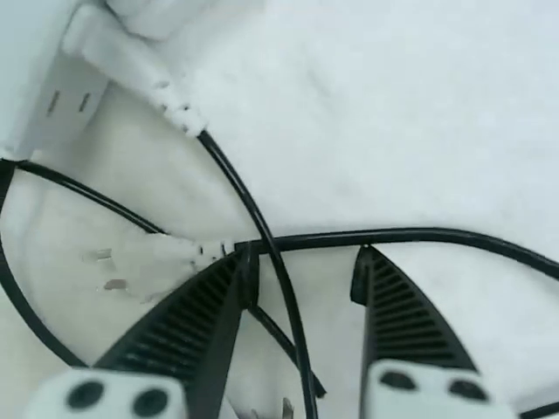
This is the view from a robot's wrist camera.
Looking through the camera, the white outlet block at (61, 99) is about 11.2cm away.
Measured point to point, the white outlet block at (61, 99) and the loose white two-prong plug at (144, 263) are 6.2cm apart.
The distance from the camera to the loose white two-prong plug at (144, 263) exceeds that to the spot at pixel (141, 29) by 4.1cm.
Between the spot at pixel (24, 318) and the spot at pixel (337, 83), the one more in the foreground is the spot at pixel (337, 83).
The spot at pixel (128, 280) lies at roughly 15.0cm from the camera.
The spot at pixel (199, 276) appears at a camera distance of 11.2cm.
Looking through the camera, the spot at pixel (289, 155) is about 12.4cm away.
